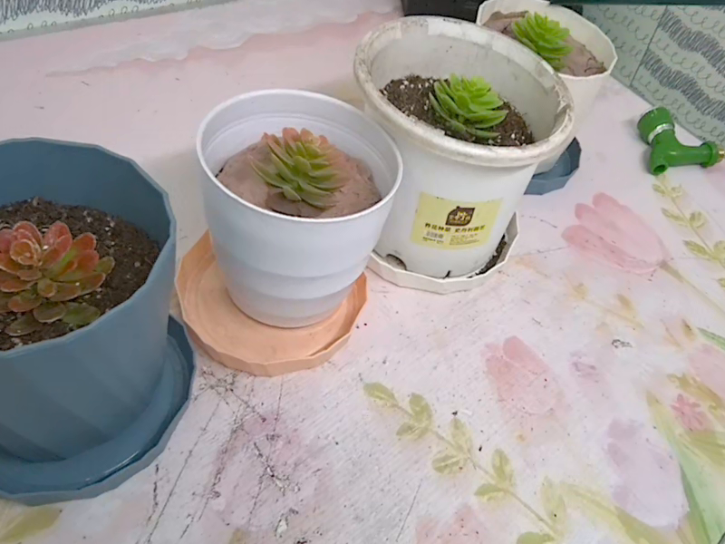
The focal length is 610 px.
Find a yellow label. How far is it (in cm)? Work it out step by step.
Pixel: (452, 225)
Endpoints: (414, 220), (492, 226)
Size in pixels = sqrt((492 - 414)**2 + (226 - 220)**2) = 78 px
Real size ~ 6.0 cm
Distance = focal length * real size / size in pixels = 610 * 6.0 / 78 = 46.9 cm
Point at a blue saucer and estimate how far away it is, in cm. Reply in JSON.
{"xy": [29, 481], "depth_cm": 33.1}
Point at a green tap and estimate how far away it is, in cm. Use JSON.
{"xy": [670, 153], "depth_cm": 69.7}
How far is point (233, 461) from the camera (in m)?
0.376
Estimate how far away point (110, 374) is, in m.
0.302
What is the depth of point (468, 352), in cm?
47.2
